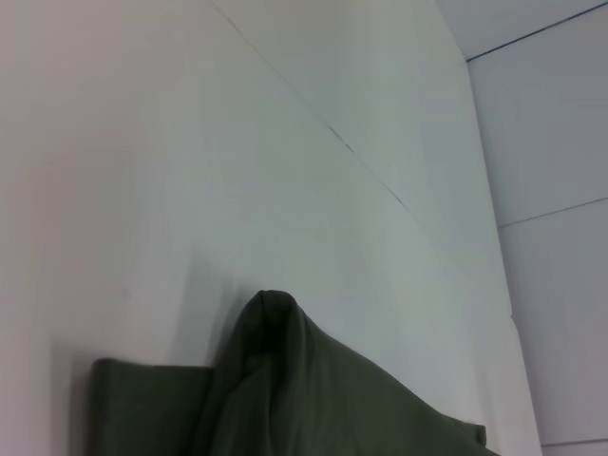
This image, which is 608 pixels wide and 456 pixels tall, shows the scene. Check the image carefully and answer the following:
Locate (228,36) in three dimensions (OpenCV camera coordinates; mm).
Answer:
(-49, -138, 412)

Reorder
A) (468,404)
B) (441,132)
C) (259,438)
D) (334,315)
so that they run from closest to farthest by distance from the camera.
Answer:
(259,438) → (334,315) → (468,404) → (441,132)

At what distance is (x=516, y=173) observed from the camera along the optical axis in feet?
3.56

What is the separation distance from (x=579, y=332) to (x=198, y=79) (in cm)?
80.3

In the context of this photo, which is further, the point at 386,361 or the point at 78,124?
the point at 386,361

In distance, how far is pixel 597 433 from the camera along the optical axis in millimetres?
865

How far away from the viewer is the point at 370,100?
64.5 centimetres

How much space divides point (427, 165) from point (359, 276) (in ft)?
1.10

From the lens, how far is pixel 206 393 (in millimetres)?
284

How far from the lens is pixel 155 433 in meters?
0.25

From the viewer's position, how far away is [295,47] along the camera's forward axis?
50.7 cm

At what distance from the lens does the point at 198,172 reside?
33.7cm

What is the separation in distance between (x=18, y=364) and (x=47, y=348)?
0.01 meters

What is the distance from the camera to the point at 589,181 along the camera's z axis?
100.4cm

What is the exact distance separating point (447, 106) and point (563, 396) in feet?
1.63

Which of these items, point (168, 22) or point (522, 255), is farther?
point (522, 255)

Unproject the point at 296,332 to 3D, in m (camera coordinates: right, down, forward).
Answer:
(0.000, 0.055, 0.312)

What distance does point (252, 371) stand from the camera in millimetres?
293

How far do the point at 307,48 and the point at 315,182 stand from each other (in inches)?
5.54

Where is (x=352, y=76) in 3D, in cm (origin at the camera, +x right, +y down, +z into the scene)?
(5.9, -16.5, 61.6)

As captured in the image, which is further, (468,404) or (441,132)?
(441,132)

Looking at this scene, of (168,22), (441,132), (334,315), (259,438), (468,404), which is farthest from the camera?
(441,132)
